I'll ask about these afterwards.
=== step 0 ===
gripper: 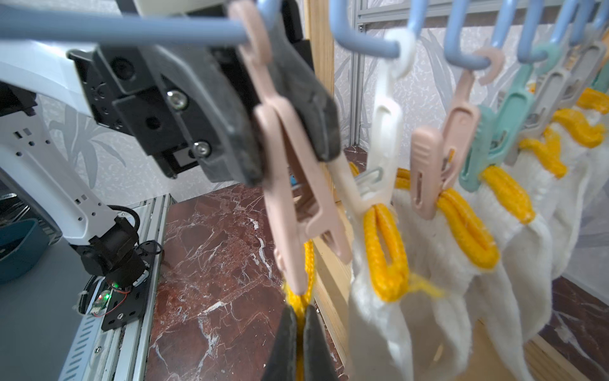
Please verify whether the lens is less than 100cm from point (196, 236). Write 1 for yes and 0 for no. 1
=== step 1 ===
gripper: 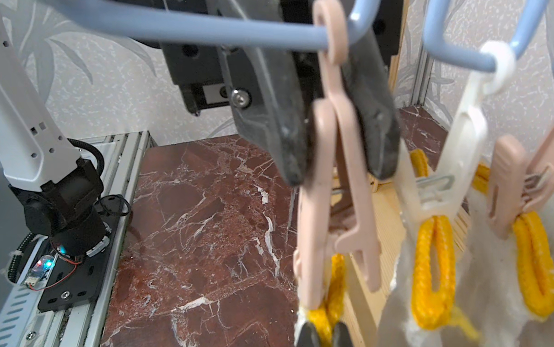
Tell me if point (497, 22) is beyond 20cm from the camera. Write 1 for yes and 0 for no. 1
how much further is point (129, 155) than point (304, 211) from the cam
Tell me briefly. About 64.3cm further away.
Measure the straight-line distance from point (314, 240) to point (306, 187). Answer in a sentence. The distance is about 1.4cm.
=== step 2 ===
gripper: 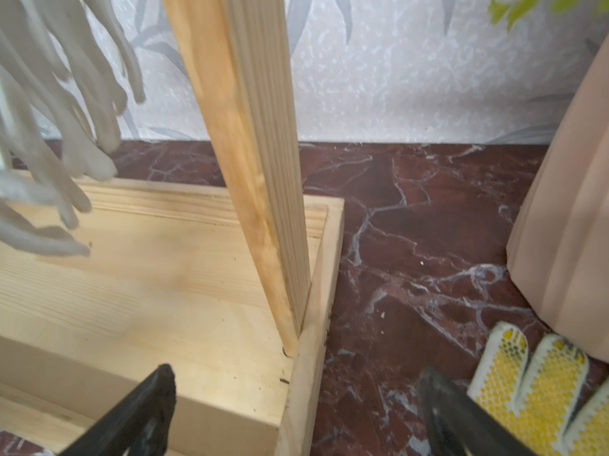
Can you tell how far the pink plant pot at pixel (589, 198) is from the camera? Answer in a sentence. Its depth is about 16.2cm.
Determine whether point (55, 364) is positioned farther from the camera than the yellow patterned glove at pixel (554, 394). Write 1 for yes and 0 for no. 1
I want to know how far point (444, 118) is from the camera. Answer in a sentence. Its depth is about 41.4cm.
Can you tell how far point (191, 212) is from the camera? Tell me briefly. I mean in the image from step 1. Close to 58.4cm.
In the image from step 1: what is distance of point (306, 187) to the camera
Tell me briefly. 7.6cm or so.
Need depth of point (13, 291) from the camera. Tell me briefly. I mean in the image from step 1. 49.7cm.
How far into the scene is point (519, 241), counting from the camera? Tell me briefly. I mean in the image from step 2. 23.4cm from the camera.
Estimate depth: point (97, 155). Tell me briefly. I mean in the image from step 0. 60.8cm, roughly.
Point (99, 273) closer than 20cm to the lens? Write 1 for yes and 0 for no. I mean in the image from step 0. 0
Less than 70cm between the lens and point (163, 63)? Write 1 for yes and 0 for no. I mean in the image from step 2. 1
